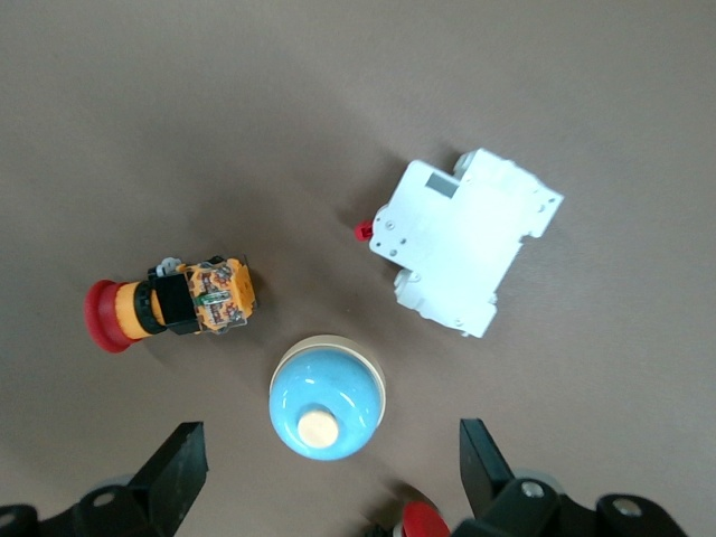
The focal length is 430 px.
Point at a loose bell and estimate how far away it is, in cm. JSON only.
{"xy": [328, 397], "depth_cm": 21.0}
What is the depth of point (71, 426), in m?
0.261
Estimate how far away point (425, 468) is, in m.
0.252
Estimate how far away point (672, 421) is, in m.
0.237
